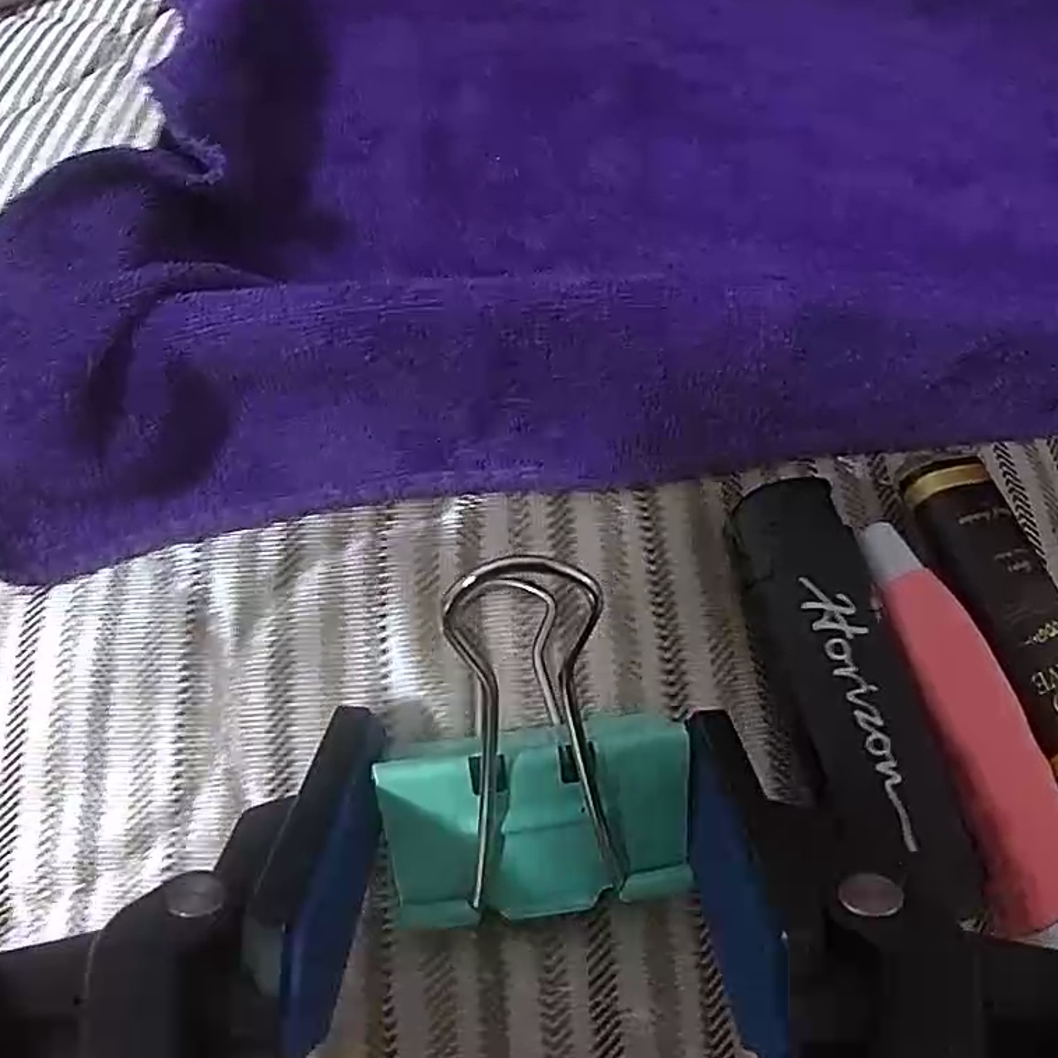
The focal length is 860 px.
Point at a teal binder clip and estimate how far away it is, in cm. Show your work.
Pixel: (562, 814)
Opposite edges: (382, 758), (658, 717)
Span in pixels = √((658 − 382)² + (758 − 717)²) = 279 px
True span ≈ 3.8 cm
Depth = focal length × true span / span in pixels = 860 × 3.8 / 279 = 11.7 cm
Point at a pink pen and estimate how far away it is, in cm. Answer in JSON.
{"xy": [1044, 883], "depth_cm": 10.7}
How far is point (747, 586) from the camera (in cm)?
14.4
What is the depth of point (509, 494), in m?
0.151
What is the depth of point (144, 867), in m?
0.115
